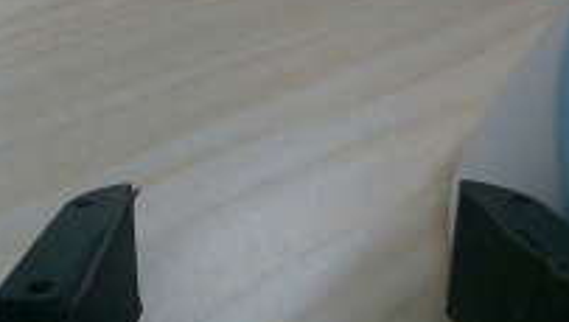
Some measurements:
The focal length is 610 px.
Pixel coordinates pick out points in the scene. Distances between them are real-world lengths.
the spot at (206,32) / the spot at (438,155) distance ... 65 mm
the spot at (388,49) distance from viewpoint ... 167 mm
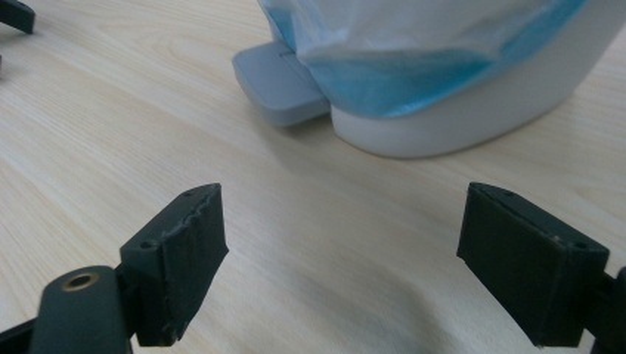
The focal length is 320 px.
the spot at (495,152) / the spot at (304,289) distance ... 124 mm
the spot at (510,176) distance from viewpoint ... 161 mm
